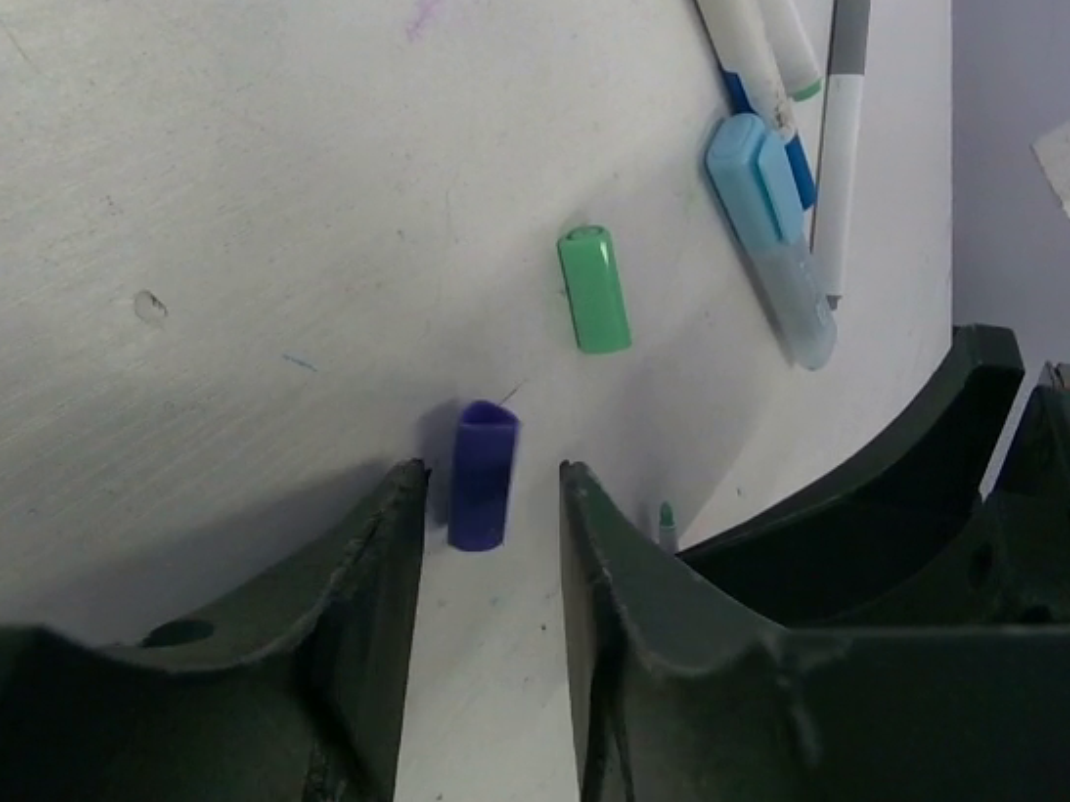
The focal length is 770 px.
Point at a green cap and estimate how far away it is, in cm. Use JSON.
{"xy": [593, 288], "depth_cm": 18.4}
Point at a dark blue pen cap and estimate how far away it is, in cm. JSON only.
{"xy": [482, 474], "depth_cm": 15.5}
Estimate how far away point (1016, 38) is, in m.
0.449
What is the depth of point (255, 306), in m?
0.124
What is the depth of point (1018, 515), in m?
0.130
